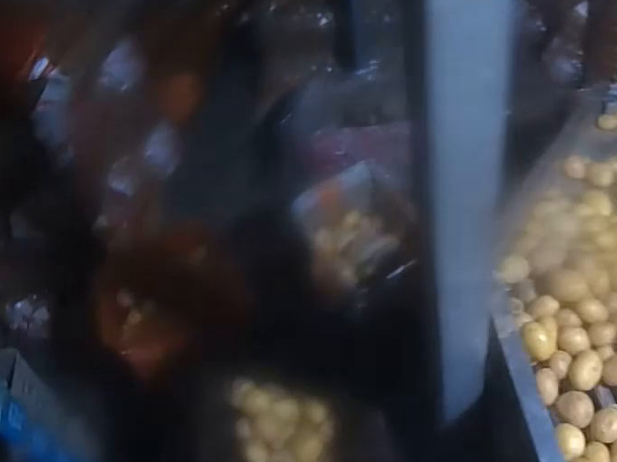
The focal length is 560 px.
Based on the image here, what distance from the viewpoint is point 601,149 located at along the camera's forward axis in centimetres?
88.9

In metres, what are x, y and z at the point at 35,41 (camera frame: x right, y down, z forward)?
(-0.854, -0.526, 1.462)

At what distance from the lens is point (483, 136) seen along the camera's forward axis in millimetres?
323

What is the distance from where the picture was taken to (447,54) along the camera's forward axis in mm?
282

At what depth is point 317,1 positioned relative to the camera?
6.959ft

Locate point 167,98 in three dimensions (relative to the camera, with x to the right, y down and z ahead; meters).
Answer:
(-0.576, -0.500, 2.125)

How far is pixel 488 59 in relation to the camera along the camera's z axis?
28.2 cm

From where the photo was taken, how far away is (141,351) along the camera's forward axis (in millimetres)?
1022

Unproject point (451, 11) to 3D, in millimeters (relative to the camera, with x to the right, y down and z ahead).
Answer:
(68, -112, 263)

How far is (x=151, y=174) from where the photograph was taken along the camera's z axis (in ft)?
6.33

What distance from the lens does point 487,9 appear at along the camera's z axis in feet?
0.86

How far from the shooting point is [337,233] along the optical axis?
1.11 meters
